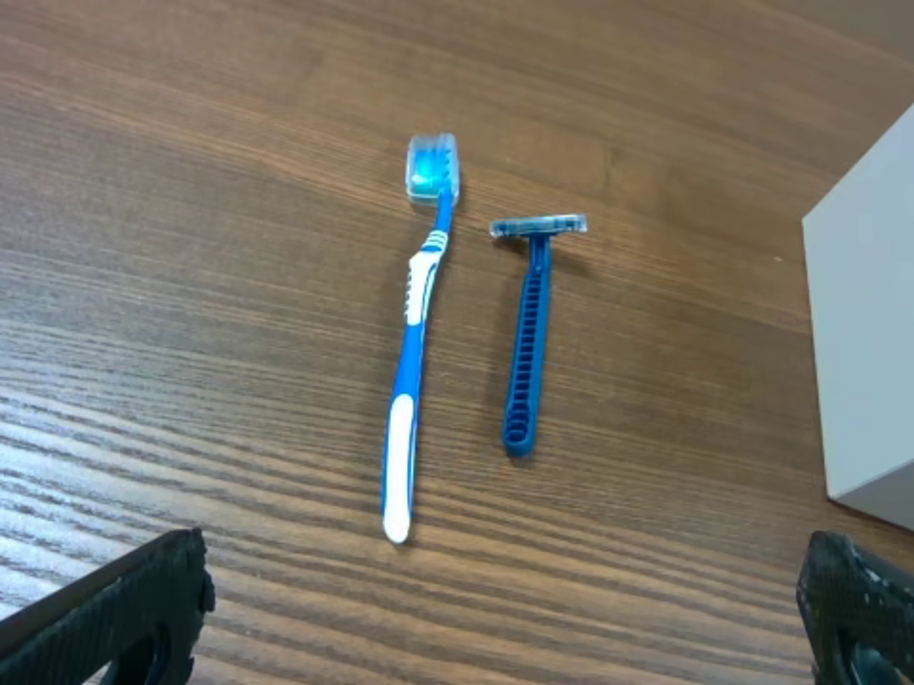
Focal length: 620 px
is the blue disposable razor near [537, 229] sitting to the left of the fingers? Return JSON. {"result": false}
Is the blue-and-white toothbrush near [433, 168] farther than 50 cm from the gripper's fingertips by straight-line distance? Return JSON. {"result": false}
